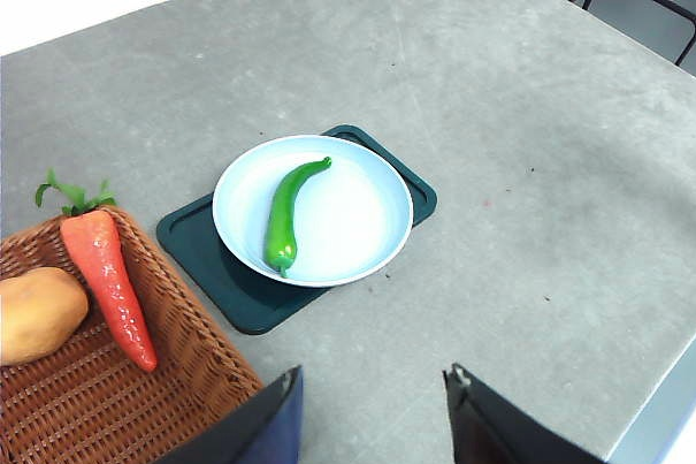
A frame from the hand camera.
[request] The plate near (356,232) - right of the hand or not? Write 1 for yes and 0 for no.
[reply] 0
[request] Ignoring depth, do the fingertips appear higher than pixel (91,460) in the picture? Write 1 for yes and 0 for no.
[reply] 1
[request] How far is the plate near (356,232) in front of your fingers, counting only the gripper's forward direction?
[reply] 42.2 centimetres
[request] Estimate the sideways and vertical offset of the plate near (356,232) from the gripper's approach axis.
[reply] left: 2.3 centimetres, down: 7.6 centimetres
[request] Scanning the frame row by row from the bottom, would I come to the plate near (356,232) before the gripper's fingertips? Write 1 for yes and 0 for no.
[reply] 0
